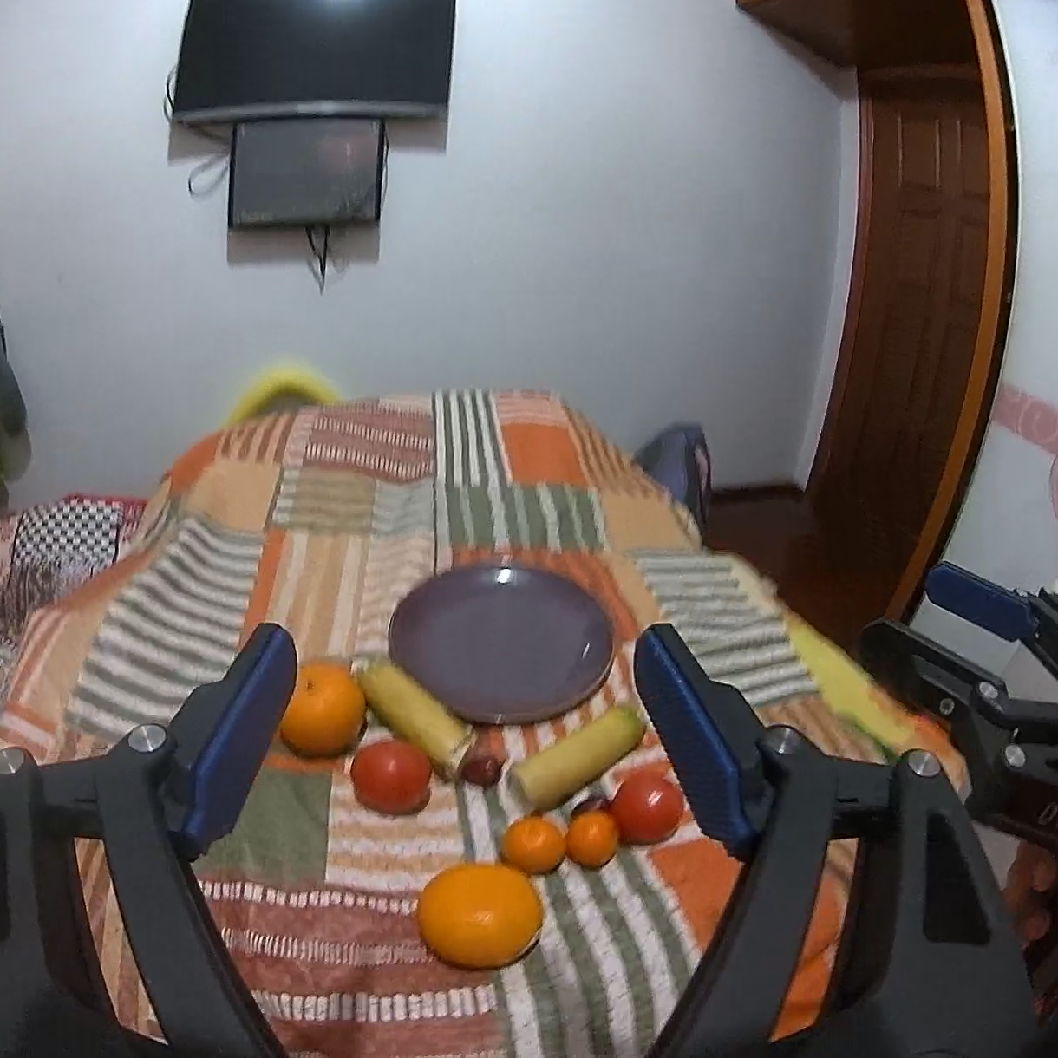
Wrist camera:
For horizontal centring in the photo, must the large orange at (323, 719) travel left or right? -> right
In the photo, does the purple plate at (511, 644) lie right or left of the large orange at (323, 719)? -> right
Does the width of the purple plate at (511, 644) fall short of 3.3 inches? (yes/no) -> no
